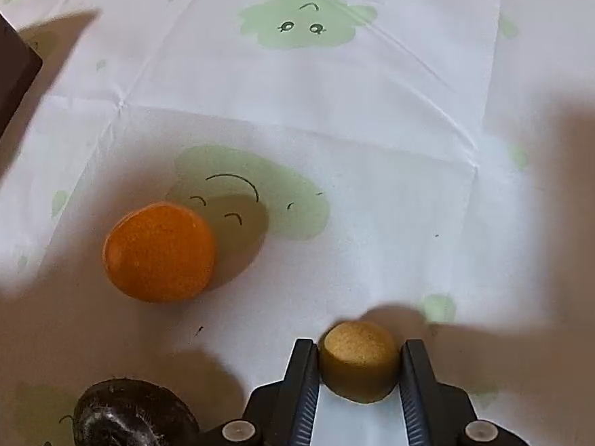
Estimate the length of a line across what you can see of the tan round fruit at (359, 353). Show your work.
Physical size: about 2.4 cm
Edges: (359, 320), (359, 402)
Apparent size = 402 - 320 = 82 px
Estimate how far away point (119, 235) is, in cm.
12.1
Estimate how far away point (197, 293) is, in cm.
13.2
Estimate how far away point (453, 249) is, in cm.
13.7
